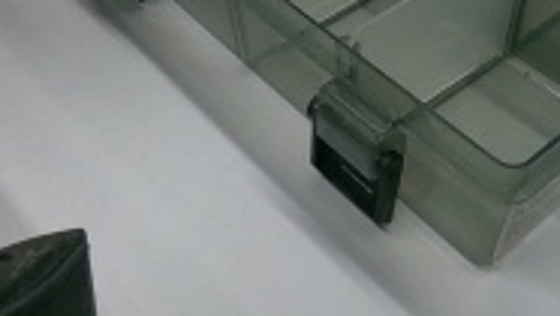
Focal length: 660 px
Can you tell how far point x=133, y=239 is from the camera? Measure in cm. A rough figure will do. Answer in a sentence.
It's roughly 17 cm from the lens.
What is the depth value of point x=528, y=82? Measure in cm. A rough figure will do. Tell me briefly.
19 cm from the camera.
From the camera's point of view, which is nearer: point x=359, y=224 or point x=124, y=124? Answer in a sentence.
Point x=359, y=224 is in front.
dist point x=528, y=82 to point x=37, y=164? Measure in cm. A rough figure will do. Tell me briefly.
Straight line: 14 cm.
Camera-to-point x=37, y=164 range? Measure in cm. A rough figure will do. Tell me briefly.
Somewhere near 19 cm.
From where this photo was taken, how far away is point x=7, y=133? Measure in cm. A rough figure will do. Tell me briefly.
Looks like 20 cm.
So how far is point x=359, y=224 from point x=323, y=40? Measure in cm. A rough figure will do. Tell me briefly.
approx 5 cm
